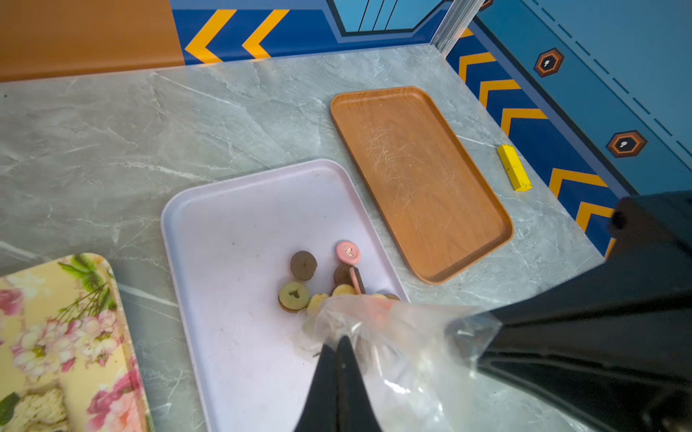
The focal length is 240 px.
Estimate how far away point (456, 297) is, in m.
0.321
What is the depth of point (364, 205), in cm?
33.8
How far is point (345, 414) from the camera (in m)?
0.061
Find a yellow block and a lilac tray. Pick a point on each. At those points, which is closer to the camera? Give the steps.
Yellow block: pixel (520, 180), depth ~ 44.3 cm
Lilac tray: pixel (236, 225), depth ~ 27.0 cm
Depths: 27.0 < 44.3
Closer to the camera: lilac tray
